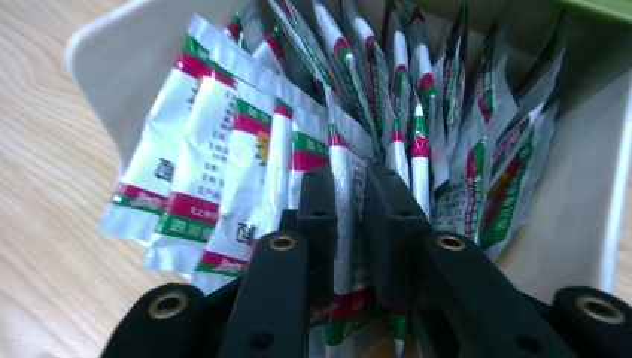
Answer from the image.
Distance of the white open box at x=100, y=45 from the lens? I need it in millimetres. I'd estimate 96 mm.
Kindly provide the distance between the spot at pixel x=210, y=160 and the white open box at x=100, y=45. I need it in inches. Somewhere around 1.8 in.
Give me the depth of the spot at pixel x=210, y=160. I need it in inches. Close to 4.4 in.
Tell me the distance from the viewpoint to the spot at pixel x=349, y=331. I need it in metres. I'd estimate 0.094 m.
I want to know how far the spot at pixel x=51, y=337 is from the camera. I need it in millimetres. Estimated at 150 mm.
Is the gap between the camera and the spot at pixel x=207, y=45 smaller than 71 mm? nope
